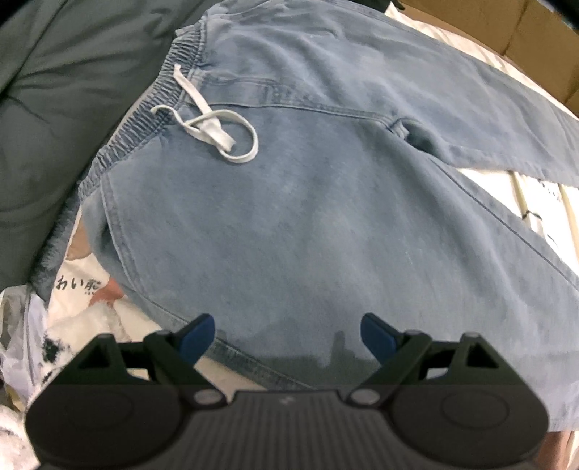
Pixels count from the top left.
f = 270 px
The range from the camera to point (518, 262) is 21.9 centimetres.
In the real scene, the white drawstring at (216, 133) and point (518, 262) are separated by 35.8 centimetres, point to point.
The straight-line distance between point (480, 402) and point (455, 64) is 49.5 centimetres.
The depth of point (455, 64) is 31.3 centimetres.
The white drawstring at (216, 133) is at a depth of 25.5 centimetres.
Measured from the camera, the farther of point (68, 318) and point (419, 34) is point (419, 34).
